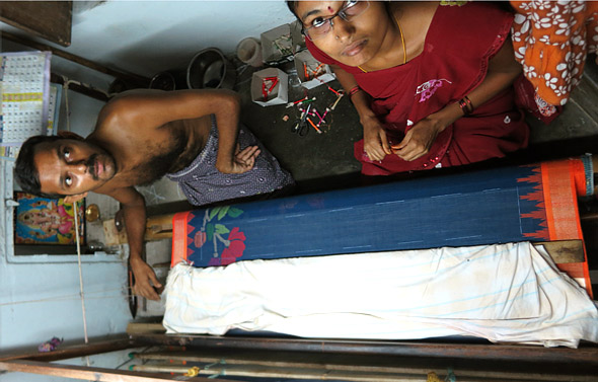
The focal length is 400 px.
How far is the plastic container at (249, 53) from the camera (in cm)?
284.2
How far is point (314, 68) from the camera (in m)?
2.594
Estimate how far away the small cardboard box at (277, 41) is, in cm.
271.7
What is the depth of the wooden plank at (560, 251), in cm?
160.1
